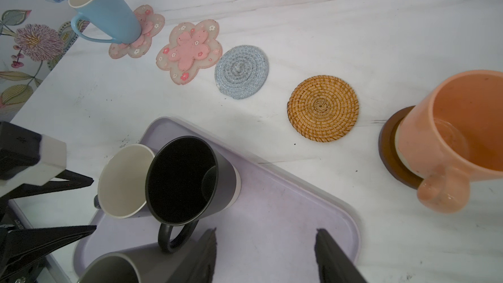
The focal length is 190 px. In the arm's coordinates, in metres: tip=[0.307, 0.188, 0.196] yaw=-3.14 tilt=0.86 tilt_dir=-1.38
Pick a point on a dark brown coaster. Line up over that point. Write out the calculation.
Dark brown coaster: at (389, 149)
Going straight down, the gripper lands at: (292, 226)
Offset right in the picture ≈ 0.134 m
Offset up in the picture ≈ 0.092 m
Picture right, in the arm's axes = (cos(yaw), sin(yaw)) = (cos(-3.14), sin(-3.14)) = (-1.000, -0.002)
Picture up, in the arm's axes = (-sin(yaw), cos(yaw)) = (0.002, -1.000)
Move = offset right × picture right + offset up × picture up = 0.134 × (-1.000, -0.002) + 0.092 × (0.002, -1.000) = (-0.134, -0.092) m
Target = tip + move = (0.307, 0.188) + (-0.134, -0.092) = (0.173, 0.096) m
Distance to move = √((-0.134)² + (-0.092)²) = 0.163 m
Lined up already (within 0.02 m)? 0.163 ≥ 0.02, so no
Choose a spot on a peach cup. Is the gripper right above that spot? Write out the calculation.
Peach cup: at (475, 137)
Going straight down, the gripper lands at: (292, 226)
Offset right in the picture ≈ 0.216 m
Offset up in the picture ≈ 0.093 m
Picture right, in the arm's axes = (cos(yaw), sin(yaw)) = (cos(-3.14), sin(-3.14)) = (-1.000, -0.002)
Picture up, in the arm's axes = (-sin(yaw), cos(yaw)) = (0.002, -1.000)
Move = offset right × picture right + offset up × picture up = 0.216 × (-1.000, -0.002) + 0.093 × (0.002, -1.000) = (-0.216, -0.093) m
Target = tip + move = (0.307, 0.188) + (-0.216, -0.093) = (0.091, 0.095) m
Distance to move = √((-0.216)² + (-0.093)²) = 0.235 m
Lined up (within 0.02 m)? 0.235 ≥ 0.02, so no
